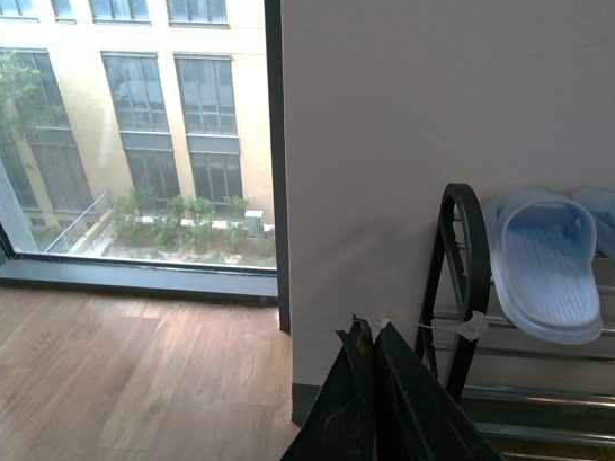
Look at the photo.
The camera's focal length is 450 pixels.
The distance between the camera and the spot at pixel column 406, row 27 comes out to 435 mm.
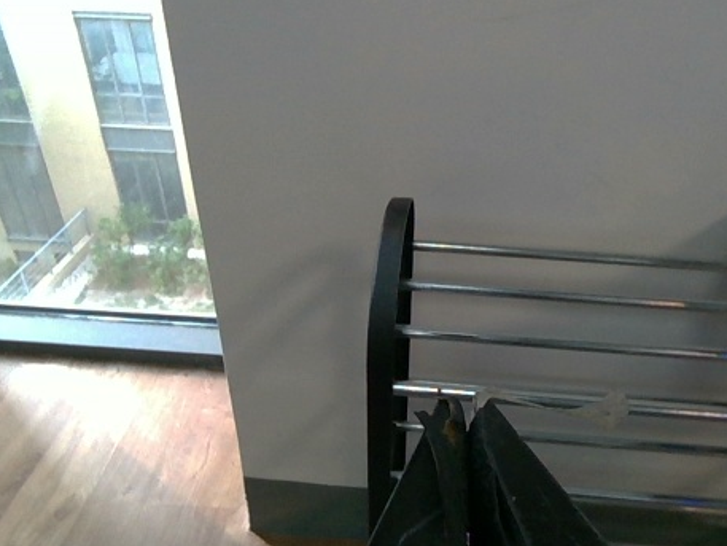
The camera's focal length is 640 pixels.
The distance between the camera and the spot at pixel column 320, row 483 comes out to 774 mm.
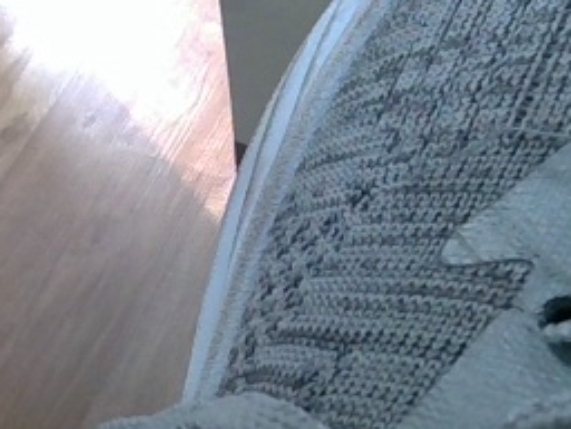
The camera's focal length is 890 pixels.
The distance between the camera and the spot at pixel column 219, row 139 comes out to 928 mm.
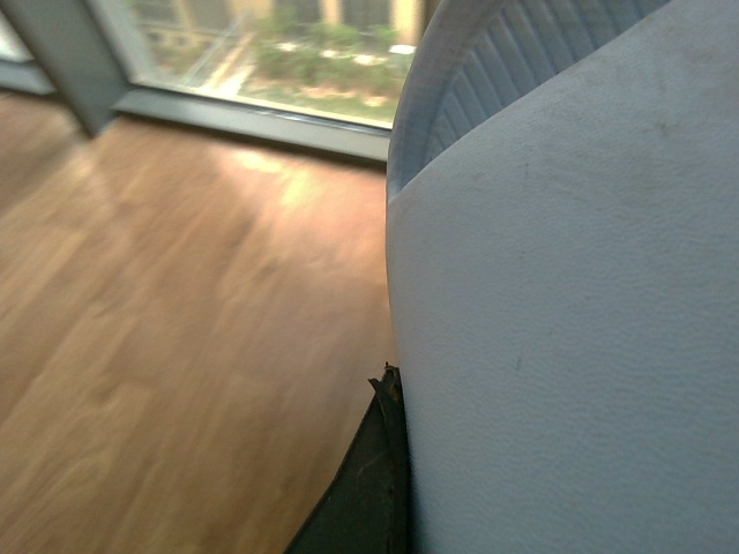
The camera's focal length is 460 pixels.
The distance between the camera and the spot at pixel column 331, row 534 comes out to 62 mm.
